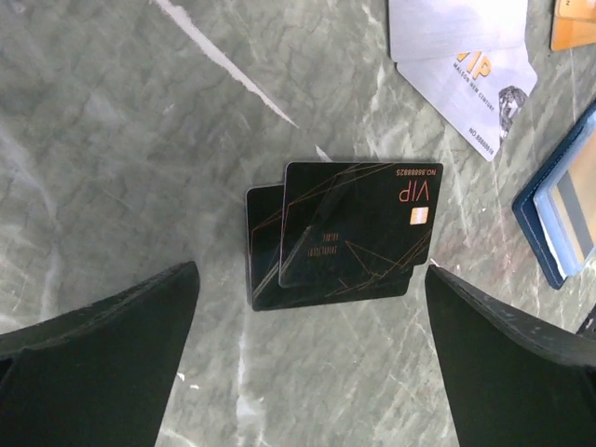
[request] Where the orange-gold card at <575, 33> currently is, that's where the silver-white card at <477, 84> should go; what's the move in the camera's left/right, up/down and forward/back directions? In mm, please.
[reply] 65 right; 38 up; 26 forward
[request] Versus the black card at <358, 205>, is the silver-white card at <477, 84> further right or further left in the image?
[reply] right
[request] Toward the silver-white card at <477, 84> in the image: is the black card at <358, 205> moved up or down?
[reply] up
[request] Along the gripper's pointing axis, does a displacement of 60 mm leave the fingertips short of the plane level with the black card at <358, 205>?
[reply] no
